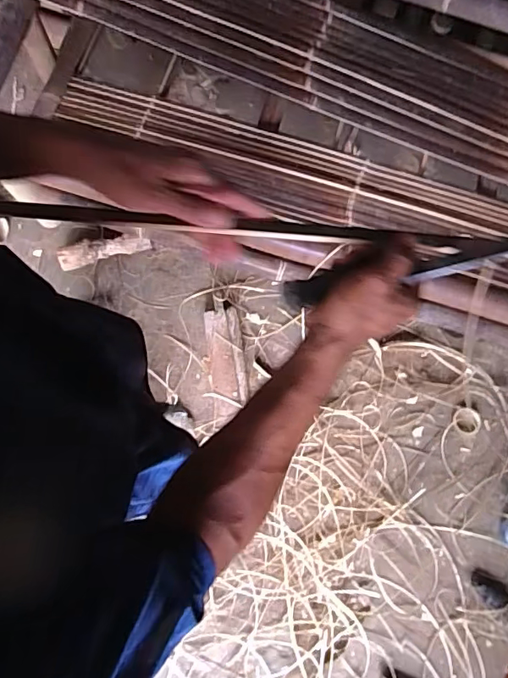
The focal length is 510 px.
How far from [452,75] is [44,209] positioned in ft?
3.571

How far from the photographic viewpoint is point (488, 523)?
1295mm

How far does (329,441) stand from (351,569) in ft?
1.063

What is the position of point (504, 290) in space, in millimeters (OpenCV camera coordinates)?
(559, -105, 1117)

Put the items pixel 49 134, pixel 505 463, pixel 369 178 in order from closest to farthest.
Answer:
1. pixel 49 134
2. pixel 369 178
3. pixel 505 463

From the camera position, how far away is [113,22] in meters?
1.080

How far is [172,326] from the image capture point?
141.1cm

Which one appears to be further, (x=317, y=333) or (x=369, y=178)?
(x=369, y=178)

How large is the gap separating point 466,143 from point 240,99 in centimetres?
72.8

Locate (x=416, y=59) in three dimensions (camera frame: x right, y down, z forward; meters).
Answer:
(0.380, -0.644, 1.189)

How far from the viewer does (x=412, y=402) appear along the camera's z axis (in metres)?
1.369

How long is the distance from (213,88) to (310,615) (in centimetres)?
151.5

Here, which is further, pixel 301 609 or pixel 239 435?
pixel 301 609

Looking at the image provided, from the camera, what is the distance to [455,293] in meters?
1.142

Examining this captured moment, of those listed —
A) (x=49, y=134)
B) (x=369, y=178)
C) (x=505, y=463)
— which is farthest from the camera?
(x=505, y=463)

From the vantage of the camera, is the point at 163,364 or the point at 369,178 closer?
the point at 369,178

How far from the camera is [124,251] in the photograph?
1.405 meters

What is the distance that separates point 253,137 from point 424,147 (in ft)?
1.272

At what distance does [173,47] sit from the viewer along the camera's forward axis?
3.569 feet

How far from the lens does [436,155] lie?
1.170 m

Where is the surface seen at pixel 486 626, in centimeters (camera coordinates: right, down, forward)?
(58.3, 72.4, 122.8)

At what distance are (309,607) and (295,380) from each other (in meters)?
1.073

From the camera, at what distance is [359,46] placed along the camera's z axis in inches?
46.04
